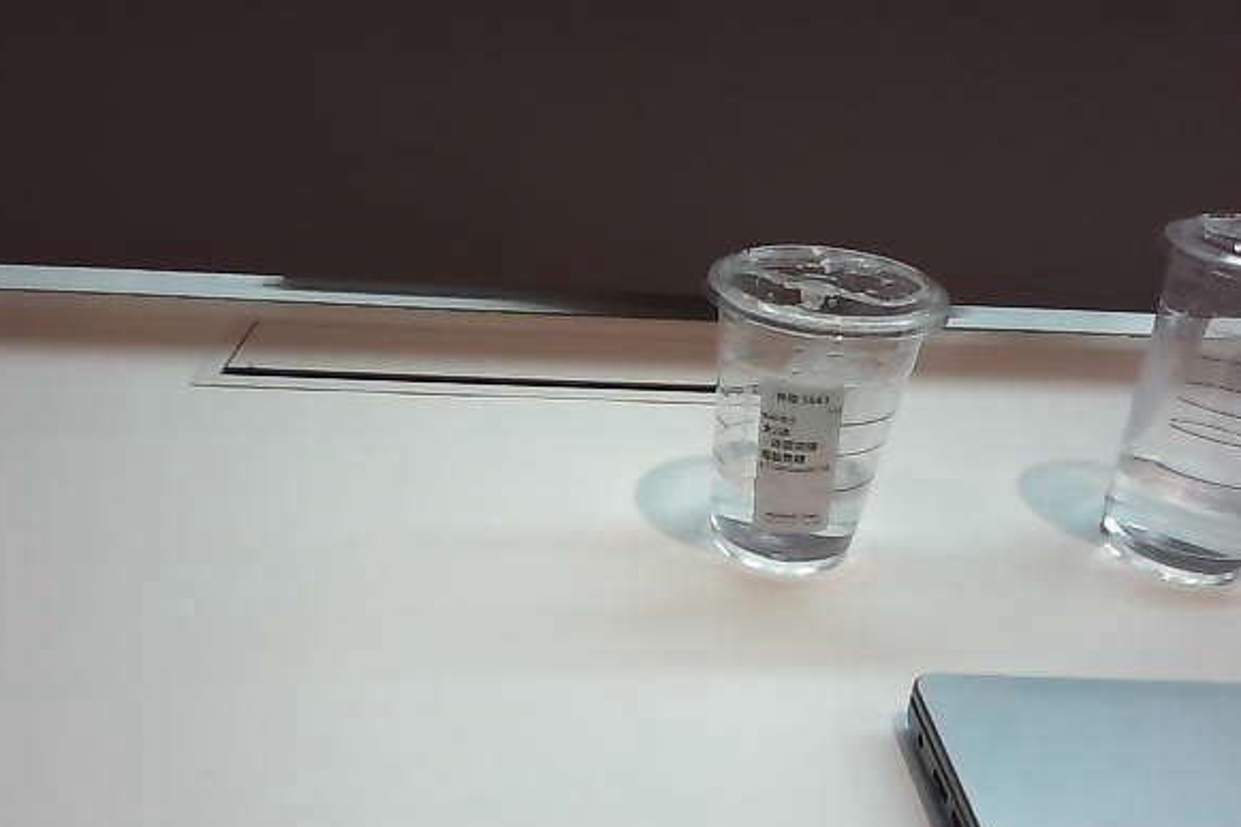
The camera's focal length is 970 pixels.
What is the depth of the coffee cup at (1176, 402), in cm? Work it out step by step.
Physical size ~ 16.1 cm
Edge pixels: (1176, 223), (1176, 582)
Size in pixels = 582 - 223 = 359 px
Distance = focal length * physical size / size in pixels = 970 * 16.1 / 359 = 43.5 cm
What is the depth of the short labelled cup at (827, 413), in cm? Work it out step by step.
Physical size ~ 14.1 cm
Edge pixels: (827, 246), (827, 567)
Size in pixels = 567 - 246 = 321 px
Distance = focal length * physical size / size in pixels = 970 * 14.1 / 321 = 42.6 cm
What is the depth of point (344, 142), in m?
0.619
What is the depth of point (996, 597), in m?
0.428
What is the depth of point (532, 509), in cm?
47.1
